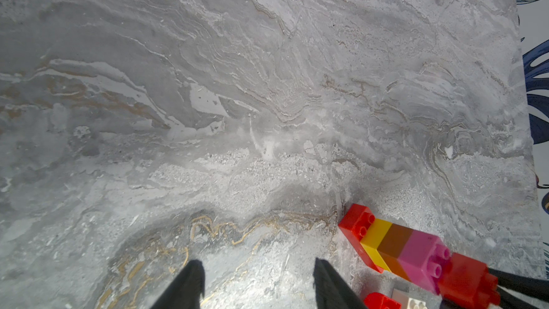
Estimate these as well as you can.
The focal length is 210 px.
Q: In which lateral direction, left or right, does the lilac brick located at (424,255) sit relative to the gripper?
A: Right.
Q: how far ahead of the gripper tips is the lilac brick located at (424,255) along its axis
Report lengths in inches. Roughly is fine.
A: Approximately 2 in.
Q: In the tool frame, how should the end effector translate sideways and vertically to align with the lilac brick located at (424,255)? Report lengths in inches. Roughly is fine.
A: Right by 5 in, then down by 2 in.
